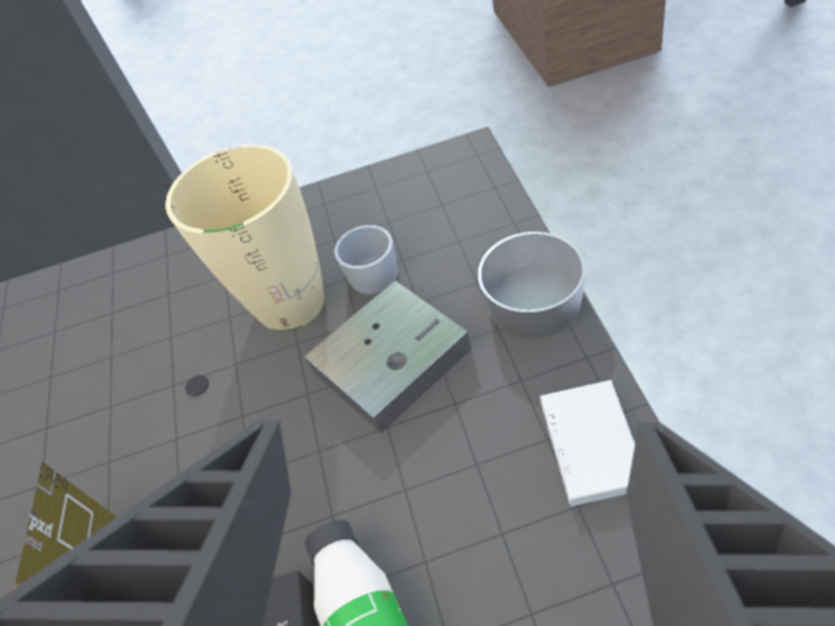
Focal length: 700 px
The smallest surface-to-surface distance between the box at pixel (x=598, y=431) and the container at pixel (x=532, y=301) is 5 centimeters.
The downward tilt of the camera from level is 50 deg.
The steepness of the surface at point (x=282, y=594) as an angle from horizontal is 0 deg.
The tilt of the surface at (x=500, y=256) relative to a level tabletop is 87 deg.
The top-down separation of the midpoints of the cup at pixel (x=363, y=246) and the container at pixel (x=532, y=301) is 14 centimeters.
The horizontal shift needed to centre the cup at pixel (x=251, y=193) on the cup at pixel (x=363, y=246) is 7 centimeters.
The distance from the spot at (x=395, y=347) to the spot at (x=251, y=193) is 17 centimeters.
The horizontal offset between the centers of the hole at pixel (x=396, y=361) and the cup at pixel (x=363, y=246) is 11 centimeters.
